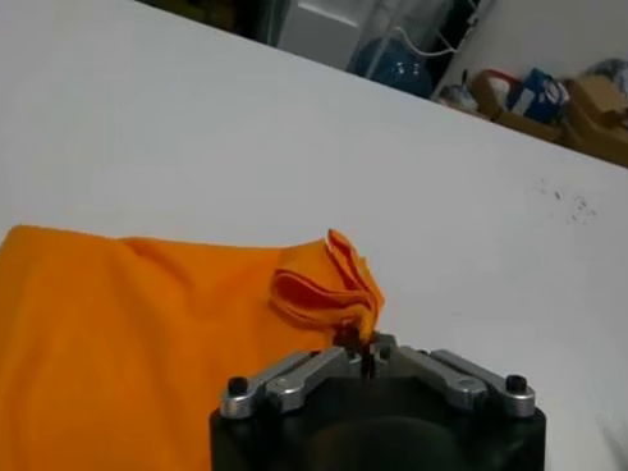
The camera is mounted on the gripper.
Depth to the surface at <599, 156>, please. -> 2.05 m
Which lies at the greater depth: the surface at <175, 79> or the surface at <523, 19>? -> the surface at <523, 19>
Between the surface at <459, 69> and the surface at <284, 161>, how far is it? -> 2.01 m
Between the surface at <452, 183> and the surface at <613, 22>, how far is it? -> 2.22 m
How much farther into the scene does the surface at <613, 22> lie than the surface at <452, 183>? -> 1.47 m
Which is nearest the camera out of the surface at <284, 161> and the surface at <459, 69>? -> the surface at <284, 161>
